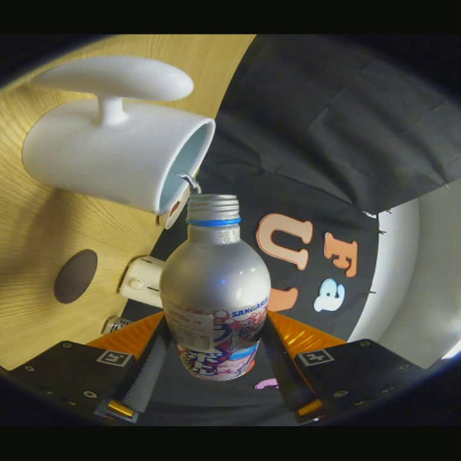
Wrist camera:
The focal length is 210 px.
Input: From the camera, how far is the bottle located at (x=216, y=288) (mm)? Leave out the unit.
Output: 93
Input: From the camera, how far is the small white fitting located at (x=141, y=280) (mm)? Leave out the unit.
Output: 509
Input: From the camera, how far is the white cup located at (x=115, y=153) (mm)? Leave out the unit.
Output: 80
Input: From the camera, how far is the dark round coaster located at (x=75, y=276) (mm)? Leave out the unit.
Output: 244
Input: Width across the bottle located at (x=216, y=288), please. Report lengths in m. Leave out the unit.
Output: 0.058
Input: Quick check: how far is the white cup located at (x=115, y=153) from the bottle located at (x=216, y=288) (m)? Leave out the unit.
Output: 0.084
